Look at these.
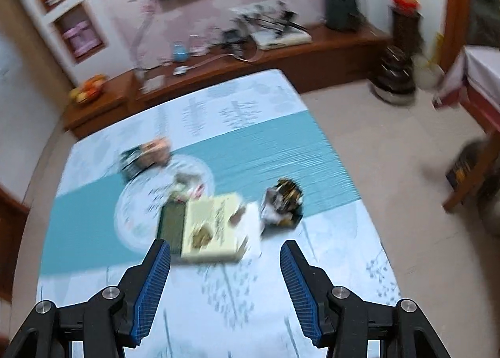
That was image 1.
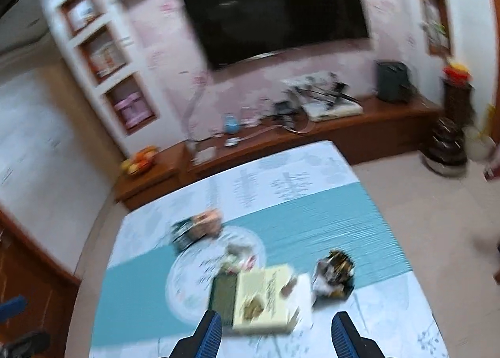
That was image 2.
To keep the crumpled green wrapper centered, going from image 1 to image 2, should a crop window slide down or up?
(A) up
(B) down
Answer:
(B)
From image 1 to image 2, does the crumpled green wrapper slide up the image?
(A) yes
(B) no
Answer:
(B)
